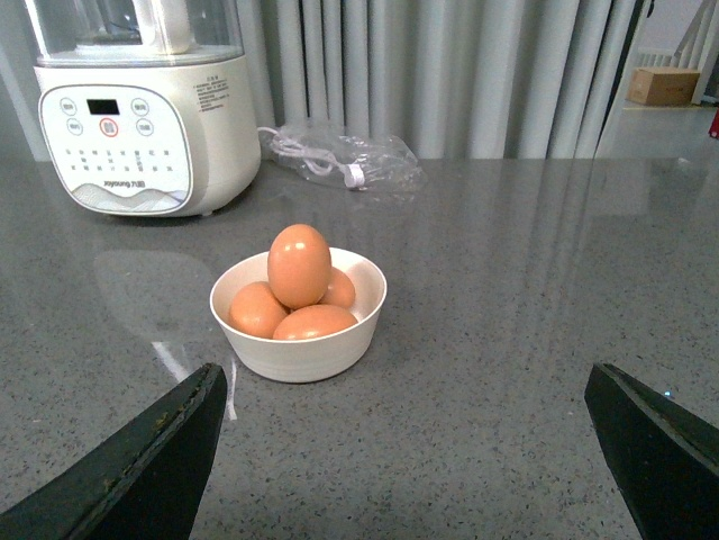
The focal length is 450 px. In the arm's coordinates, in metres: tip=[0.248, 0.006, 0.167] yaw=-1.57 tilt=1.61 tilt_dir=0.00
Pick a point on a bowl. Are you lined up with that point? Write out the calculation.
Bowl: at (308, 360)
Where the gripper would land if lowered straight down: below the image
Gap right in the image ≈ -0.042 m
Gap up in the image ≈ 0.134 m
Image right, in the arm's axes = (cos(yaw), sin(yaw)) = (cos(-1.57), sin(-1.57)) = (0.001, -1.000)
Image up, in the arm's axes = (-sin(yaw), cos(yaw)) = (1.000, 0.001)
Move = gap right × image right + gap up × image up = -0.042 × (0.001, -1.000) + 0.134 × (1.000, 0.001) = (0.134, 0.042) m
Target = tip + move = (0.248, 0.006) + (0.134, 0.042) = (0.382, 0.048) m
Length of the move = √(0.134² + 0.042²) = 0.140 m
Lined up (within 0.02 m)? 0.140 ≥ 0.02, so no
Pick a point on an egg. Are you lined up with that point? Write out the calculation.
Egg: at (298, 258)
Where the gripper would land if lowered straight down: below the image
Gap right in the image ≈ -0.049 m
Gap up in the image ≈ 0.174 m
Image right, in the arm's axes = (cos(yaw), sin(yaw)) = (cos(-1.57), sin(-1.57)) = (0.001, -1.000)
Image up, in the arm's axes = (-sin(yaw), cos(yaw)) = (1.000, 0.001)
Move = gap right × image right + gap up × image up = -0.049 × (0.001, -1.000) + 0.174 × (1.000, 0.001) = (0.174, 0.049) m
Target = tip + move = (0.248, 0.006) + (0.174, 0.049) = (0.422, 0.055) m
Length of the move = √(0.174² + 0.049²) = 0.181 m
Lined up (within 0.02 m)? 0.181 ≥ 0.02, so no
